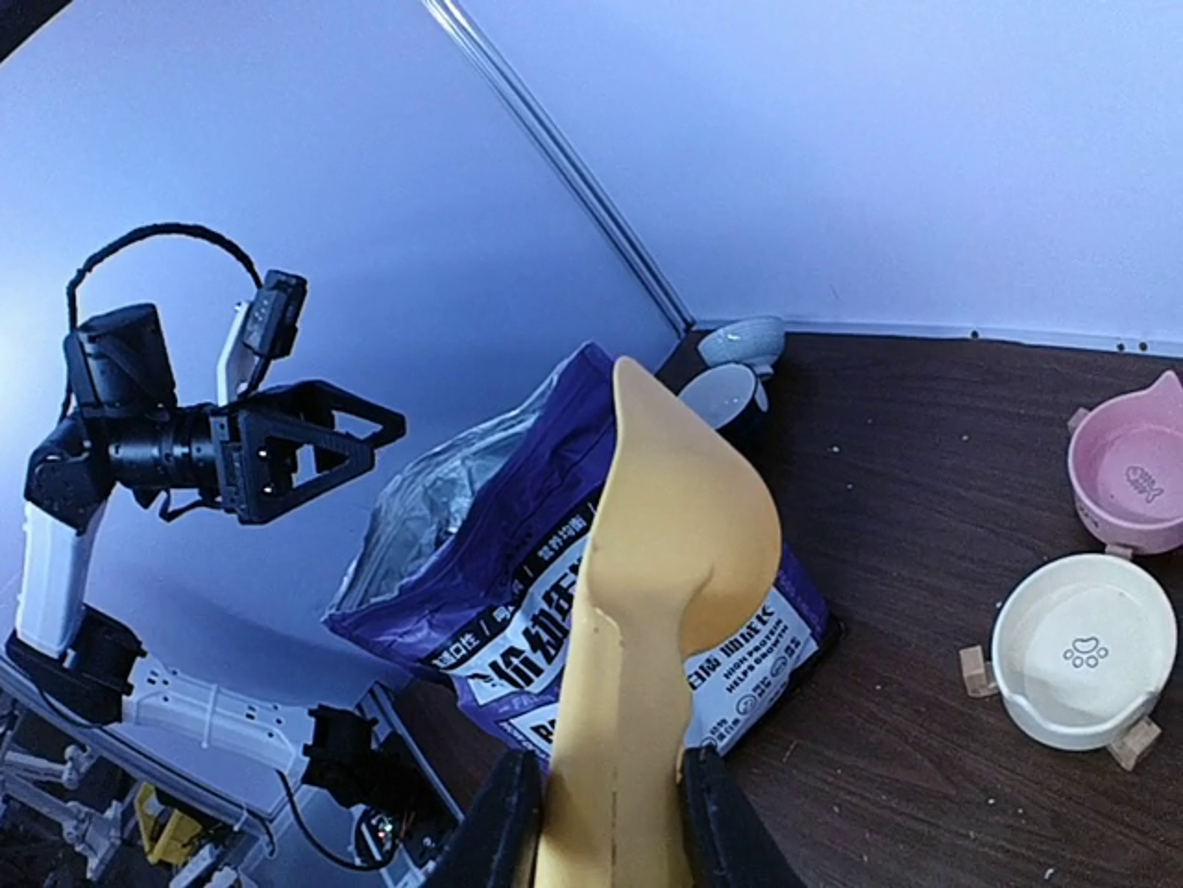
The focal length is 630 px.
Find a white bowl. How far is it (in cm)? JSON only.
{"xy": [753, 341], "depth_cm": 71.2}
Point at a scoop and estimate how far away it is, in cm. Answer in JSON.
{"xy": [684, 544], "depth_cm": 12.9}
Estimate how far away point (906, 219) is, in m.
0.58
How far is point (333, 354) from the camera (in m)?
0.71
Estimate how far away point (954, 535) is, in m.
0.46
